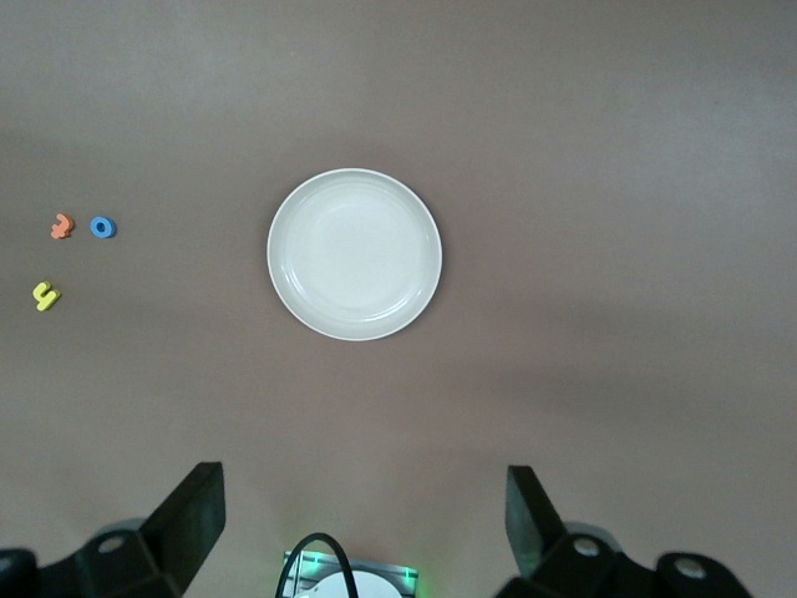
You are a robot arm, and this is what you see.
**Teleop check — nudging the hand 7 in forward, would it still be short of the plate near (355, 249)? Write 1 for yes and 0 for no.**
1

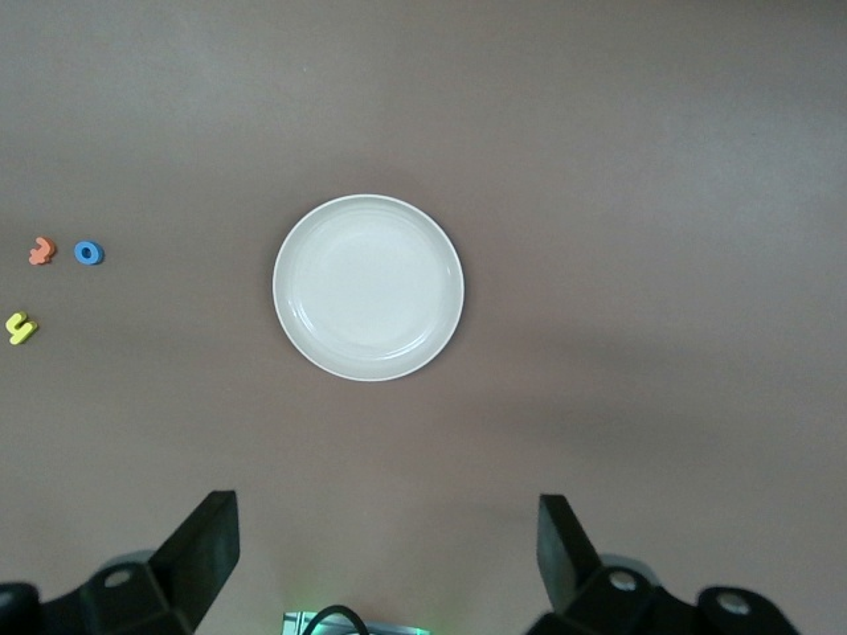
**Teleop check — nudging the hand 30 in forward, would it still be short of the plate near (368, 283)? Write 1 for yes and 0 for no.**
0

